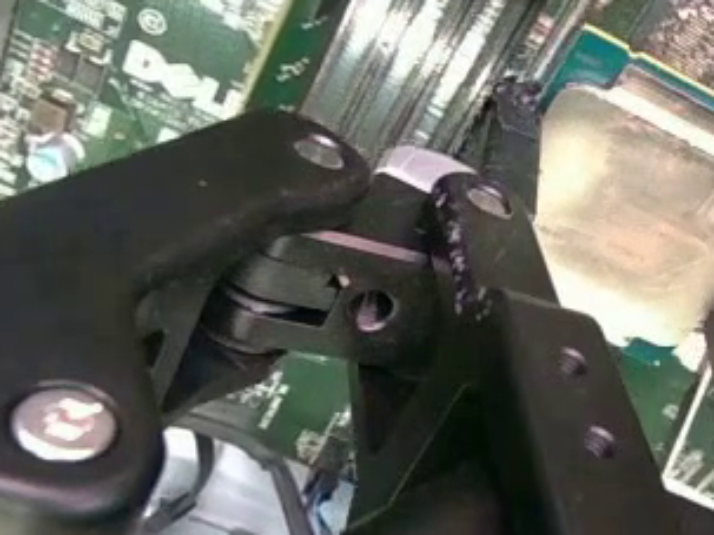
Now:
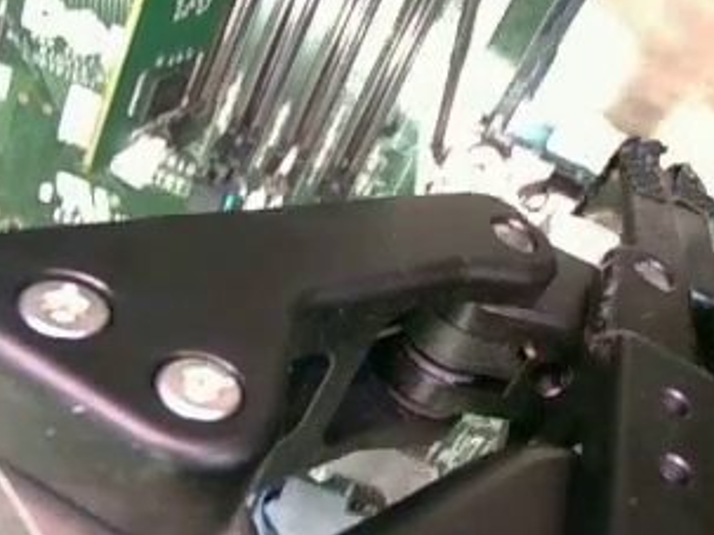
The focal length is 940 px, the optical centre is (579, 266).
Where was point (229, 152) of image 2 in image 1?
hidden
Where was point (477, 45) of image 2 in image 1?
hidden
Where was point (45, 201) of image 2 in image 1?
hidden
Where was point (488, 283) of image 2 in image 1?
moved
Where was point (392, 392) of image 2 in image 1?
on the gripper
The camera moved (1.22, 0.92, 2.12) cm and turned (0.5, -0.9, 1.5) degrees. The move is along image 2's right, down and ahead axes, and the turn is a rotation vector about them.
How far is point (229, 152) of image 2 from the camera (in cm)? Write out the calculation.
Same point in image 1: hidden, so can't triangulate
Estimated depth ≈ 18.0 cm
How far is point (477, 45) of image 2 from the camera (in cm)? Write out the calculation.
Same point in image 1: hidden, so can't triangulate
Estimated depth ≈ 17.5 cm
